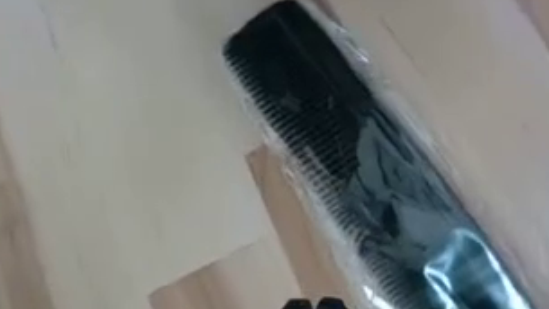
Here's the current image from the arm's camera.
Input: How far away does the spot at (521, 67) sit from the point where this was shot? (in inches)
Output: 6.3 inches
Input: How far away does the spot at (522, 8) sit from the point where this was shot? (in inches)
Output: 6.5 inches
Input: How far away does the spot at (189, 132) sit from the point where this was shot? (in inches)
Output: 7.2 inches
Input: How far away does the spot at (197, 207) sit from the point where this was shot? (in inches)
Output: 6.8 inches
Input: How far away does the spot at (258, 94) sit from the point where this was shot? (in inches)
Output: 7.1 inches
